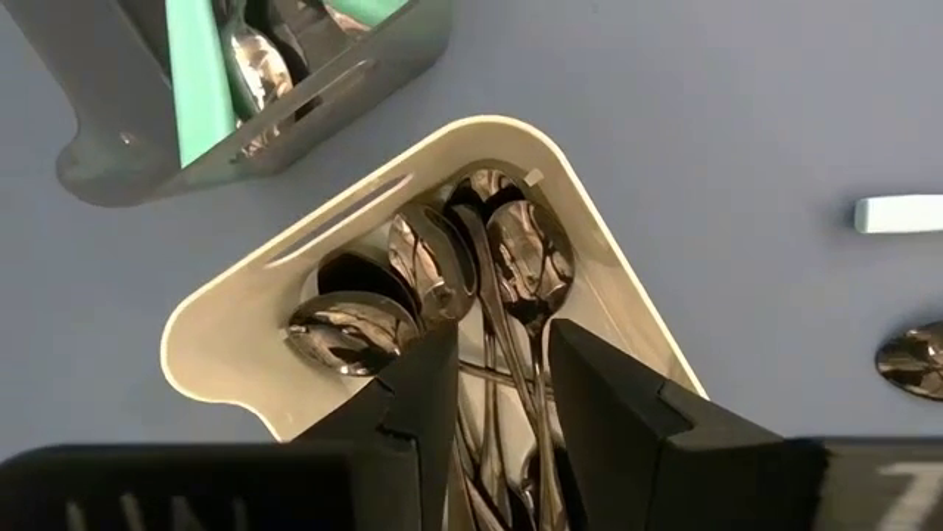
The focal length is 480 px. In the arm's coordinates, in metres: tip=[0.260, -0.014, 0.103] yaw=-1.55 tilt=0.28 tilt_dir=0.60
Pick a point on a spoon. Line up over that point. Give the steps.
Spoon: at (532, 250)
Going straight down, the gripper lands at: (529, 288)
Error right in the picture ≈ 0.001 m
Error up in the picture ≈ 0.015 m
Picture right, in the arm's axes = (cos(yaw), sin(yaw)) = (cos(-1.55), sin(-1.55)) = (0.021, -1.000)
Picture up, in the arm's axes = (-sin(yaw), cos(yaw)) = (1.000, 0.021)
Move = error right × picture right + error up × picture up = 0.001 × (0.021, -1.000) + 0.015 × (1.000, 0.021) = (0.015, -0.001) m
Goal = tip + move = (0.260, -0.014) + (0.015, -0.001) = (0.275, -0.015) m
Length of the move = √(0.015² + (-0.001)²) = 0.015 m
Lined up already (within 0.02 m)? 0.015 < 0.02, so yes
